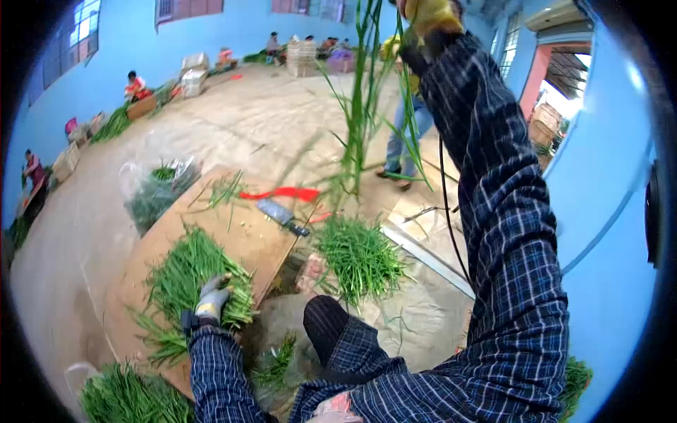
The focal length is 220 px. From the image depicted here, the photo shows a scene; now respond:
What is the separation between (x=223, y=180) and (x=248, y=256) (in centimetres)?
45.6

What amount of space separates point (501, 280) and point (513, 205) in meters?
0.068

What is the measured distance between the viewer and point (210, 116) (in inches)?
95.39

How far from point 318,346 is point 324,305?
112mm

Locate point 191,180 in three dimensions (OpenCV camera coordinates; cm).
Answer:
(-84.2, -20.1, 107.9)

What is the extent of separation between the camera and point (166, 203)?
0.885 meters

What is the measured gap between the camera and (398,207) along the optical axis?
1.444 meters

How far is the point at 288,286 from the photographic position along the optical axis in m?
1.016

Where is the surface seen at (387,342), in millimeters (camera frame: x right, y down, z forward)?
(256, 597, 855)

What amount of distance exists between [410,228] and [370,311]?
63.3cm

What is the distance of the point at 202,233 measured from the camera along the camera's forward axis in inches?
26.98

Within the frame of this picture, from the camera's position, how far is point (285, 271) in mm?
1078

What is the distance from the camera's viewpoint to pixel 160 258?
1.988ft

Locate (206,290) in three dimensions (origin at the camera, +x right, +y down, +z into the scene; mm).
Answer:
(-342, 208, 485)

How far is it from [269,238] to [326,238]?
1.626 feet

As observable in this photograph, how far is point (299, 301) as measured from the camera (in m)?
0.818

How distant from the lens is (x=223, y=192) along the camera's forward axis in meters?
0.870
